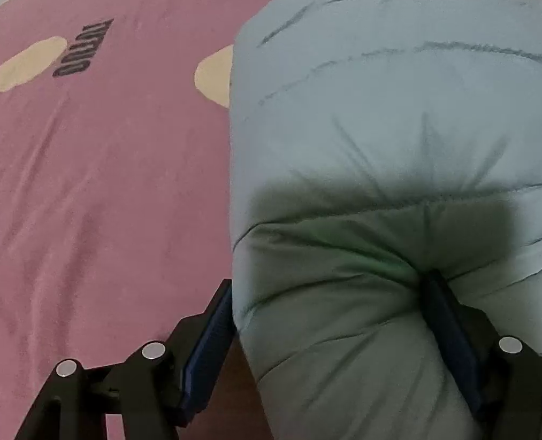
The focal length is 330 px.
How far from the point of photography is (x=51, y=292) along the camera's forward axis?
12.6cm

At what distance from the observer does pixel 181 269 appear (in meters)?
0.141

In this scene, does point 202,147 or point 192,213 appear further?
point 202,147

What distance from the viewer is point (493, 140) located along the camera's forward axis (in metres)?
0.081

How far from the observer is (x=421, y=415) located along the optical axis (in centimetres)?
6.6

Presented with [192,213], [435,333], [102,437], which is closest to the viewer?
[102,437]

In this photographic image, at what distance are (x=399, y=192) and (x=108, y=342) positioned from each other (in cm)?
12.6

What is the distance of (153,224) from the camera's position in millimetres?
154

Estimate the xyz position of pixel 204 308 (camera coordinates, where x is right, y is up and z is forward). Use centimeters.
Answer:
(-2.8, -3.6, 13.2)

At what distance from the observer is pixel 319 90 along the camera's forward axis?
98 mm

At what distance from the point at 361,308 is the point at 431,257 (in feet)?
0.093

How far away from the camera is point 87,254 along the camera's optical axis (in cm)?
14.3

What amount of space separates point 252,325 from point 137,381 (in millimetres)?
38

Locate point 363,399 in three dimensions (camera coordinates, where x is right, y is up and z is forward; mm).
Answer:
(21, -46, 73)

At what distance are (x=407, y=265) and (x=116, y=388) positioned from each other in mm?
92

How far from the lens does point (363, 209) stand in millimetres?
92

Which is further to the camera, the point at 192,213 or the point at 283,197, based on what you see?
the point at 192,213

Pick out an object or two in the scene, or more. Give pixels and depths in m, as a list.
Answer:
- pink sheet [59,175]: 0.167 m
- pale blue quilted puffer jacket [412,142]: 0.086 m
